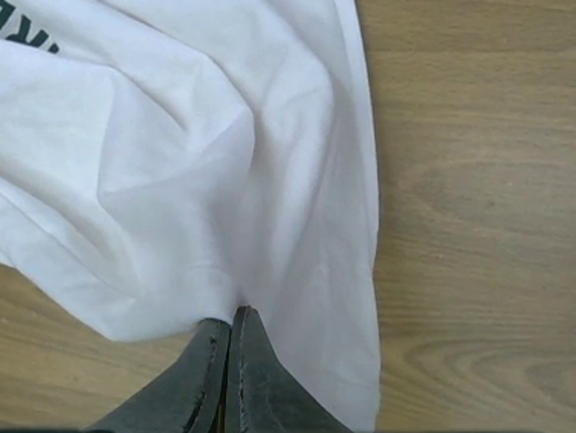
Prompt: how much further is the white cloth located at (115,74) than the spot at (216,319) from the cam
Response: 11.7 centimetres

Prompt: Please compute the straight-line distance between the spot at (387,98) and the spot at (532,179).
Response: 6.5 centimetres

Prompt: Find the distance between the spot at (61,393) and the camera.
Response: 27.3 centimetres

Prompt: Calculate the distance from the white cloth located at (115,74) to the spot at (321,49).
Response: 8.6 centimetres

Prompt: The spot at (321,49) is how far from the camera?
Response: 24.6 centimetres

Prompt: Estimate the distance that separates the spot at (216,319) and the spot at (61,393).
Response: 17.6 centimetres

